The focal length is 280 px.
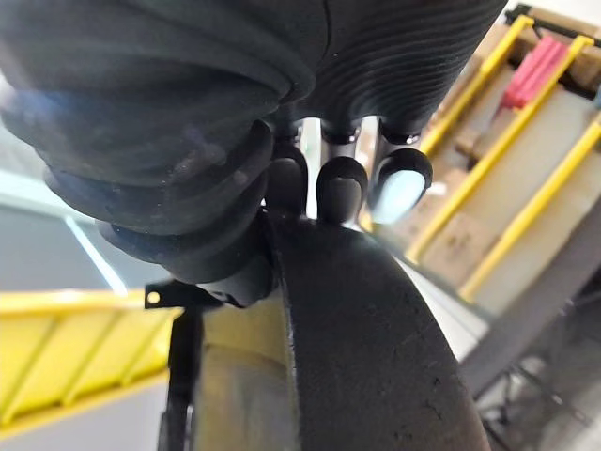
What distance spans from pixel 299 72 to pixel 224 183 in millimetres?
25

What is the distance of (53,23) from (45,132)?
16 mm

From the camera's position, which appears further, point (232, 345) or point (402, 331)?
point (232, 345)

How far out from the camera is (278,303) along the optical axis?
0.10 metres

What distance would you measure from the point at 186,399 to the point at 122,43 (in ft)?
0.57

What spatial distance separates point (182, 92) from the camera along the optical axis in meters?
0.04

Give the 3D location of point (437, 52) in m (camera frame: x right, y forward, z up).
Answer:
(0.034, 0.067, 0.044)

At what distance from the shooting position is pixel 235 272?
82 mm

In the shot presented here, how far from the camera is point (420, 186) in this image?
4.79 inches

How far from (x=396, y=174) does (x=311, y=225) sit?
0.05 meters

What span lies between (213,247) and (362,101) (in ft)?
0.21

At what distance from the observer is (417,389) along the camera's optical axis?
0.06 meters

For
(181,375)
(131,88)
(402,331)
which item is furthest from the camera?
(181,375)

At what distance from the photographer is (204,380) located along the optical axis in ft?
0.47

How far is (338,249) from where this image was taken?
0.270 feet

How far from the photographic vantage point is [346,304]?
6.7 cm

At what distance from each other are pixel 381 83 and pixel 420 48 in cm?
1.3

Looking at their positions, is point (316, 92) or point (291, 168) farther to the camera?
point (291, 168)

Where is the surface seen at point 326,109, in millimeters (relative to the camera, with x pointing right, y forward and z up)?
(11, 93, 42)

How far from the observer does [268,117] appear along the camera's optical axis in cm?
9.5

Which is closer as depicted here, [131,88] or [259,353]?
[131,88]

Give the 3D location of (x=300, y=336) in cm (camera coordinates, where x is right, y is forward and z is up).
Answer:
(0.1, 5.7, -2.0)

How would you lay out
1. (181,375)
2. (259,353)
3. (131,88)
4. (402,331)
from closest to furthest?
(131,88), (402,331), (259,353), (181,375)
